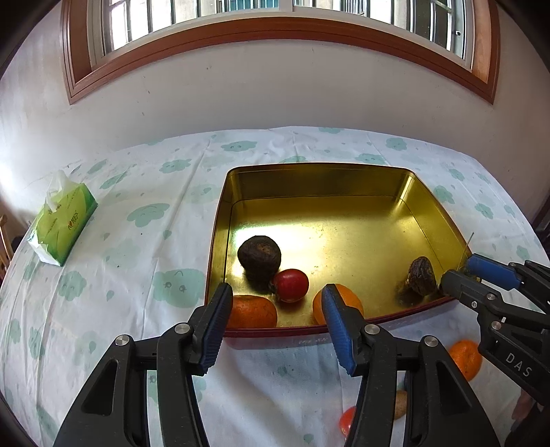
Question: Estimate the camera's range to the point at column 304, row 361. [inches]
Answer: About 5.5 inches from the camera.

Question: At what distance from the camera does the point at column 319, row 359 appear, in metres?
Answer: 0.140 metres or so.

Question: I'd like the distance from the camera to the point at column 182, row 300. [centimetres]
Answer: It's about 17.3 centimetres away.

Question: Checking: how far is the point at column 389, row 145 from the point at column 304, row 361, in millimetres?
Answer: Roughly 447 millimetres in a straight line.

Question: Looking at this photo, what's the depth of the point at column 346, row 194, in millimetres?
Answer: 263 millimetres.

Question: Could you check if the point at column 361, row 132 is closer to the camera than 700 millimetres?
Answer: Yes.

